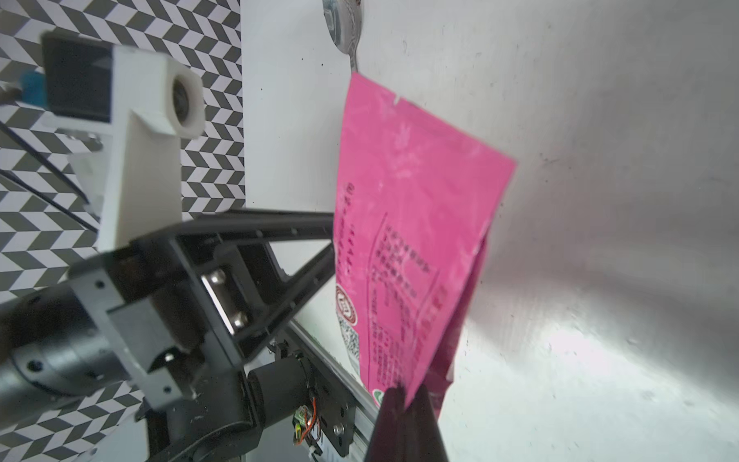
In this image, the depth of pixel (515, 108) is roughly 13.7 centimeters.
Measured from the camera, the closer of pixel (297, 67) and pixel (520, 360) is pixel (520, 360).
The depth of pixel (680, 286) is 10.0 centimeters.
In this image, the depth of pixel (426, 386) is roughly 7.5 centimeters.
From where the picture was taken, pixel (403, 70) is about 18.7 centimeters away.
